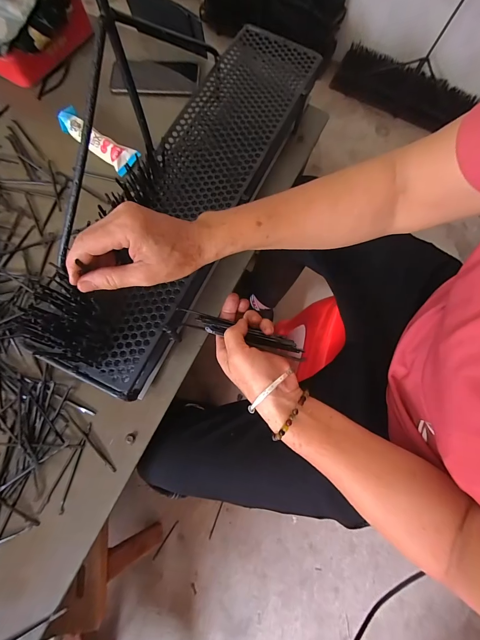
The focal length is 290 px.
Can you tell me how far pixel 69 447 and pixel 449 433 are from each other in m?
0.43

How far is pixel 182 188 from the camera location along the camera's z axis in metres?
0.41

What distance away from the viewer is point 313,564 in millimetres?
834

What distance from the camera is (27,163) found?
0.49 meters

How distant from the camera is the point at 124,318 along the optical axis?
35.3 cm

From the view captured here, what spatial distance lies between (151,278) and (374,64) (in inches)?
63.89

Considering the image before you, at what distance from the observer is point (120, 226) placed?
23.3 cm

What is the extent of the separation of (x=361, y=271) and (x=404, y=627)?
1.04 m

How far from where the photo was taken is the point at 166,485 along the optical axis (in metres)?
0.42

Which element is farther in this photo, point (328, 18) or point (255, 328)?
point (328, 18)

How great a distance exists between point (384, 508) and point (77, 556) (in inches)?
14.42

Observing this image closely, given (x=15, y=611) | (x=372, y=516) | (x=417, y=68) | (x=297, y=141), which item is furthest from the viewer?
(x=417, y=68)

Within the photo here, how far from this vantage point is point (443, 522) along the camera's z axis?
25.8 cm

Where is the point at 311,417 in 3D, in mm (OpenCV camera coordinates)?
(72, 98, 295)

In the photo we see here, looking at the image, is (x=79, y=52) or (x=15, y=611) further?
(x=79, y=52)

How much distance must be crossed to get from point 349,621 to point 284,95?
1.26 m

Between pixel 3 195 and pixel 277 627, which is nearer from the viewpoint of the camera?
pixel 3 195

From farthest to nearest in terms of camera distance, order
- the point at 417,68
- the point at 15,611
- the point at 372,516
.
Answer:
the point at 417,68 → the point at 15,611 → the point at 372,516

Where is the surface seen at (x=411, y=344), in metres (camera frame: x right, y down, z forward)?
(0.206, 0.029, 0.351)

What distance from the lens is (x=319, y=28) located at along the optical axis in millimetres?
1261

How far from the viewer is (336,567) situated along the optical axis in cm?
83.4

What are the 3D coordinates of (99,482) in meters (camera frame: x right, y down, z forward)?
(-0.185, 0.213, 0.383)

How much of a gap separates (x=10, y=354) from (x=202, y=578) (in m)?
0.83
